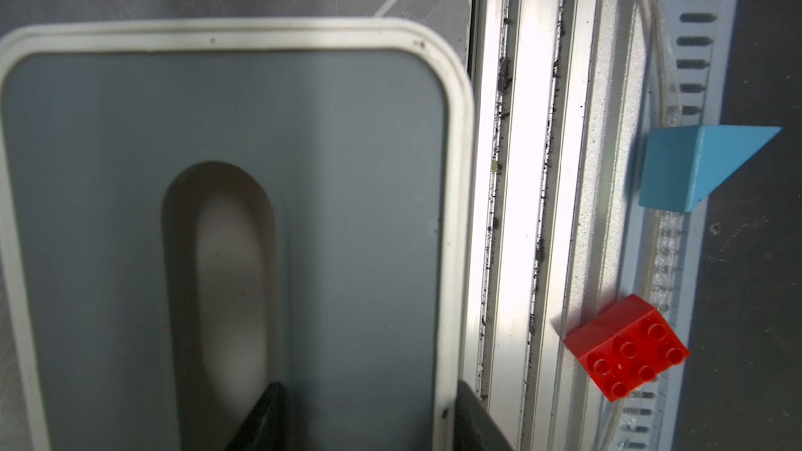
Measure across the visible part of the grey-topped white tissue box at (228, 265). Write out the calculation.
Actual span ~ 11.4 cm
Edge pixels: (3, 265), (463, 265)
Span in pixels = 463 - 3 = 460 px
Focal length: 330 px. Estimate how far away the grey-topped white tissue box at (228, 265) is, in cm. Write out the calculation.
Depth = focal length * actual span / span in pixels = 330 * 11.4 / 460 = 8.2 cm
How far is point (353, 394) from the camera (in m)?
0.08
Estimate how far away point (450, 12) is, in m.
0.18
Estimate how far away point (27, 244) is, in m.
0.08
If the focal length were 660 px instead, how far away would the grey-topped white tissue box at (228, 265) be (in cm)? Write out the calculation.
Depth = focal length * actual span / span in pixels = 660 * 11.4 / 460 = 16.4 cm
